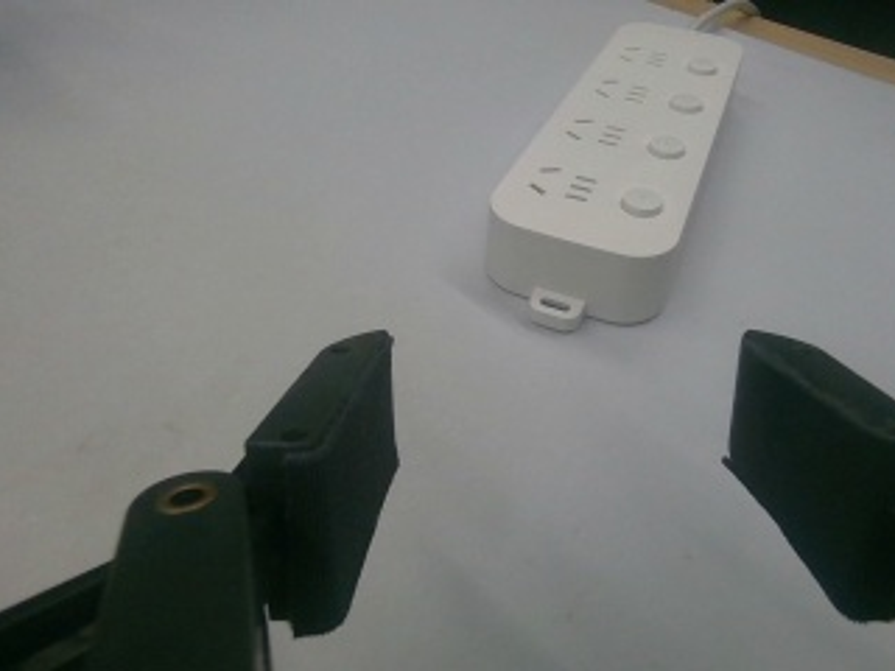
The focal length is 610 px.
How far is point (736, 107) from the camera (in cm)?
33.4
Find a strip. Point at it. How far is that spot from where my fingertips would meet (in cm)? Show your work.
Where the fingertips would meet: at (545, 370), depth ≈ 11.2 cm
Strip: at (619, 149), depth ≈ 23.7 cm
Ahead = object depth - fingertip depth = 23.7 - 11.2 = 12.5 cm
Right of the fingertips ≈ 3.9 cm
Down from the fingertips ≈ -7.9 cm
Distance = sqrt(ahead^2 + right^2 + down^2) = sqrt(12.5^2 + 3.9^2 + (-7.9)^2) = 15.3 cm
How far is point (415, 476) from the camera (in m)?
0.170
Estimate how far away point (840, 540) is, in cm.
7.5
